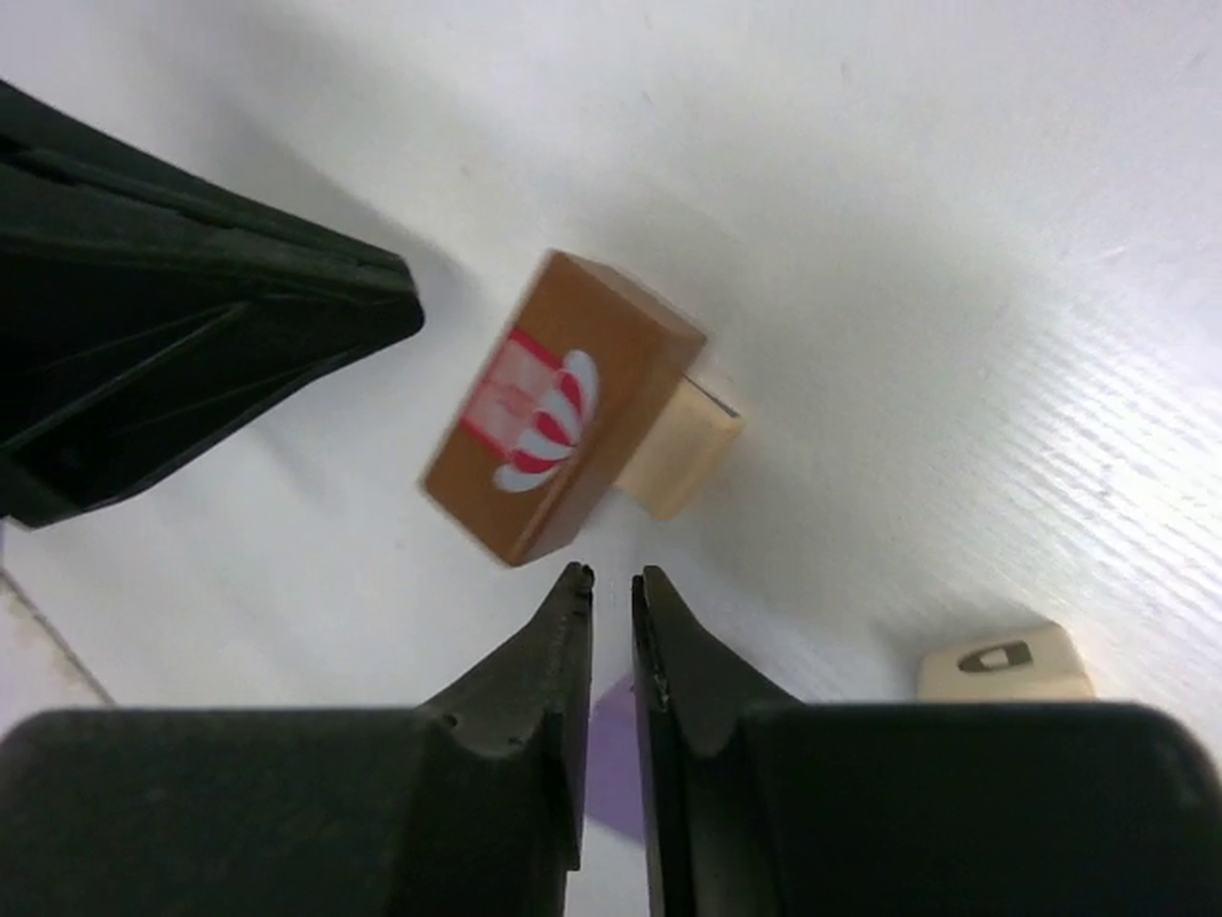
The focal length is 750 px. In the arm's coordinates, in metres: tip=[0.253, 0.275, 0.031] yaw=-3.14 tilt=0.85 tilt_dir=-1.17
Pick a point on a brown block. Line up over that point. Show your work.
Brown block: pixel (592, 358)
Going straight down, the gripper lands at: (681, 544)
Gap right in the image ≈ -0.003 m
Gap up in the image ≈ 0.044 m
Image right, in the arm's axes = (cos(yaw), sin(yaw)) = (cos(-3.14), sin(-3.14)) = (-1.000, -0.002)
Image up, in the arm's axes = (-sin(yaw), cos(yaw)) = (0.002, -1.000)
Move = gap right × image right + gap up × image up = -0.003 × (-1.000, -0.002) + 0.044 × (0.002, -1.000) = (0.003, -0.044) m
Target = tip + move = (0.253, 0.275) + (0.003, -0.044) = (0.256, 0.231) m
Distance to move = √(0.003² + (-0.044)²) = 0.044 m
Already lined up (within 0.02 m)? 0.044 ≥ 0.02, so no
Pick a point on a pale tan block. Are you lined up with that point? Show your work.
Pale tan block: pixel (1033, 663)
Going straight down, the gripper lands at: (681, 544)
Gap right in the image ≈ 0.077 m
Gap up in the image ≈ -0.015 m
Image right, in the arm's axes = (cos(yaw), sin(yaw)) = (cos(-3.14), sin(-3.14)) = (-1.000, -0.002)
Image up, in the arm's axes = (-sin(yaw), cos(yaw)) = (0.002, -1.000)
Move = gap right × image right + gap up × image up = 0.077 × (-1.000, -0.002) + (-0.015) × (0.002, -1.000) = (-0.077, 0.015) m
Target = tip + move = (0.253, 0.275) + (-0.077, 0.015) = (0.176, 0.290) m
Distance to move = √((-0.077)² + 0.015²) = 0.078 m
Lined up (within 0.02 m)? 0.078 ≥ 0.02, so no
